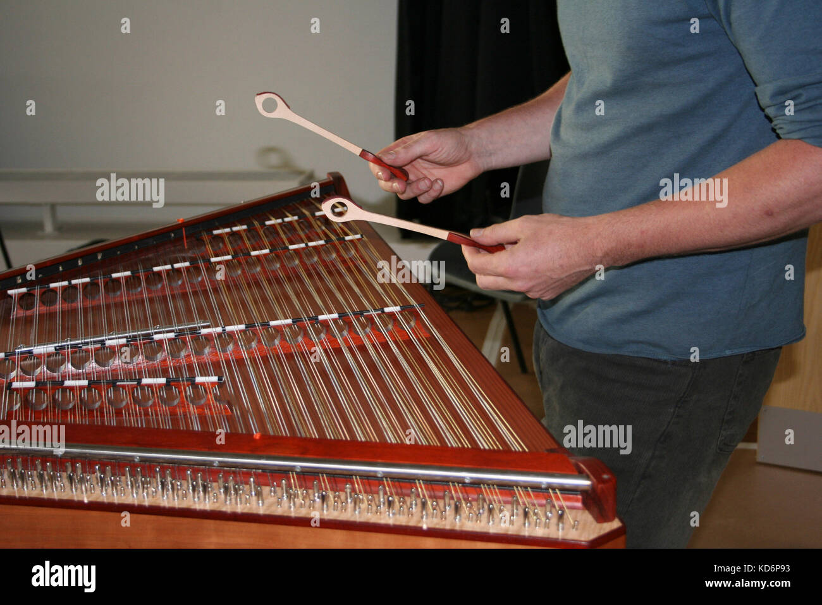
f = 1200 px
<question>Measure how far the chair seen at (468, 278) and the gray trousers seen at (657, 422) are from each other. Use cm.</question>
<answer>Roughly 155 cm.</answer>
<question>Point (700, 486) closer than the chair seen at (468, 278)?</question>
<answer>Yes</answer>
<question>Okay, point (343, 119) versus the metal chair leg seen at (514, 336): which one's closer to the camera?</question>
<answer>I'd say the metal chair leg seen at (514, 336).</answer>
<question>Please determine how far apart point (343, 119) and the metal chair leg seen at (514, 336) are. Use cm.</question>
<answer>About 115 cm, straight-line.</answer>
<question>Where along the depth axis is the gray trousers seen at (657, 422), counting from the camera, in cm?</question>
<answer>167 cm.</answer>
